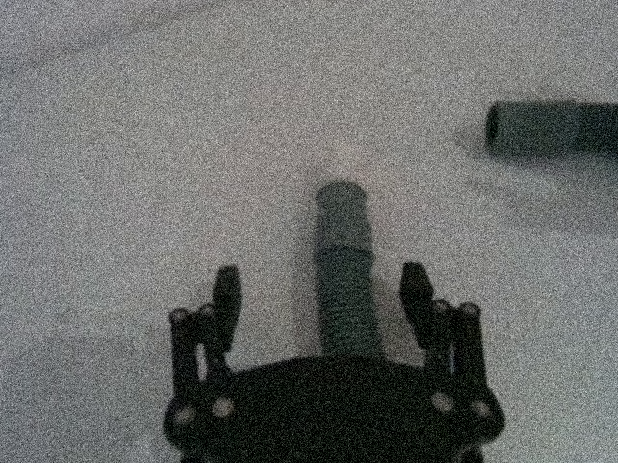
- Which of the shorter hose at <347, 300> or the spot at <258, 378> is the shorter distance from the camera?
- The spot at <258, 378>
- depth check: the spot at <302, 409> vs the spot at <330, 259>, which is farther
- The spot at <330, 259>
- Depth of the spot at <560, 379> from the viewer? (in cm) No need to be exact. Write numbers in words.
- Fourteen centimetres
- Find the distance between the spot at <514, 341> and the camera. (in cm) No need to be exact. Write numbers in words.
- Fifteen centimetres
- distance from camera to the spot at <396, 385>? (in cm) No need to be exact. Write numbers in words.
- Ten centimetres
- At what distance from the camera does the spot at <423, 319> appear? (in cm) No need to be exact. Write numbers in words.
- Fourteen centimetres
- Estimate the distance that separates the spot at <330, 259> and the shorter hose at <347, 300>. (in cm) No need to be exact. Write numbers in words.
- Two centimetres
